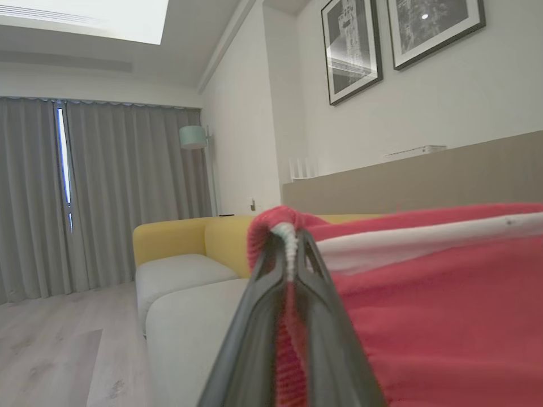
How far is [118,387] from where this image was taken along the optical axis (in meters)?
1.173

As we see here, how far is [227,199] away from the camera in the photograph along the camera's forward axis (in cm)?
291.1

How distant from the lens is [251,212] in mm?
2359

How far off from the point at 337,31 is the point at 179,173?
242.6cm

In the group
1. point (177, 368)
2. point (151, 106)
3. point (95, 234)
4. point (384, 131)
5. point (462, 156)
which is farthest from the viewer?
point (151, 106)

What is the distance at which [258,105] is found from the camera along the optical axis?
2110mm

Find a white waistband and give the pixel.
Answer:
[464,237]

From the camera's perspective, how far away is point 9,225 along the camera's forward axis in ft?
8.815

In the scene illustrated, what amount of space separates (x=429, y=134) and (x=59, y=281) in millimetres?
3455

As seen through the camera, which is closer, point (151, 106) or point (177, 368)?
point (177, 368)

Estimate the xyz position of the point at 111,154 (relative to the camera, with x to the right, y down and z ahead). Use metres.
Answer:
(-1.739, -0.532, 3.118)

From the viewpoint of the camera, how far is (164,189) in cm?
333.5

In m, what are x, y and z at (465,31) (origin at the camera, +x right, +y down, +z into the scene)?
(0.747, -0.668, 1.023)

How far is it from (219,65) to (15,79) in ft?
6.405

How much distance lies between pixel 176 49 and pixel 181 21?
1.396 feet

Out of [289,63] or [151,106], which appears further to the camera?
[151,106]

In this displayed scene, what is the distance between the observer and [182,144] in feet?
9.972

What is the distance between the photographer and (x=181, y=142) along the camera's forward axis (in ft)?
9.930
